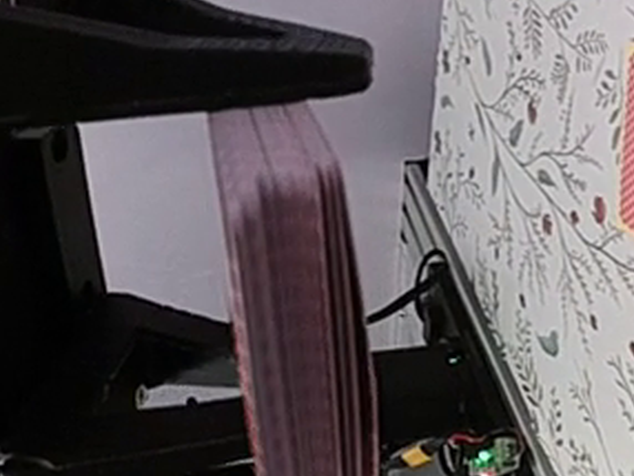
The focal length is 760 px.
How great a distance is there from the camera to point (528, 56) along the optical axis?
354 millimetres

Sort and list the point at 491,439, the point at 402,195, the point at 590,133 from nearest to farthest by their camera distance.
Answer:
the point at 590,133 → the point at 491,439 → the point at 402,195

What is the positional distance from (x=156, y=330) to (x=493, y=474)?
0.293 meters

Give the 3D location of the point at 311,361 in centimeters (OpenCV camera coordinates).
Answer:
(-0.1, 1.6, 9.6)

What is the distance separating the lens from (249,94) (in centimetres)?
11.4

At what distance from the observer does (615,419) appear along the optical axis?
292 mm

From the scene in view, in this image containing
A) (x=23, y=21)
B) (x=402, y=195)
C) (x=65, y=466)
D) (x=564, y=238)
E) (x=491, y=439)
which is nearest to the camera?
(x=23, y=21)

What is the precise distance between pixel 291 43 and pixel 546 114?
0.250 m

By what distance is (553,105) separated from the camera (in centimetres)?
33.3

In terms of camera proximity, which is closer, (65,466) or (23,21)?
(23,21)

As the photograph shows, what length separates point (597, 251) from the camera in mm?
298

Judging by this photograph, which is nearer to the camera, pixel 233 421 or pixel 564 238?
pixel 233 421

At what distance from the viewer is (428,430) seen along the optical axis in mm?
465

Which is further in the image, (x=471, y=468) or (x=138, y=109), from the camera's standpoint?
(x=471, y=468)

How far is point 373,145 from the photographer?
62.9cm

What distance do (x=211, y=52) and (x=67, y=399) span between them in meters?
0.085

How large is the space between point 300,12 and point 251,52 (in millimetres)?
462

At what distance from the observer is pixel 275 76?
0.376 feet

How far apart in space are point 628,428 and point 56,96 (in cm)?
25.6

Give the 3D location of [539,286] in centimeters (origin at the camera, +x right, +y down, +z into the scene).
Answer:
(11.1, 2.5, 36.6)

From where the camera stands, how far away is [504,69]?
0.390m

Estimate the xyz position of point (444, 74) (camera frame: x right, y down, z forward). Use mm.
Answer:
(86, -112, 503)

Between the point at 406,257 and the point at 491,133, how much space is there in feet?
0.845
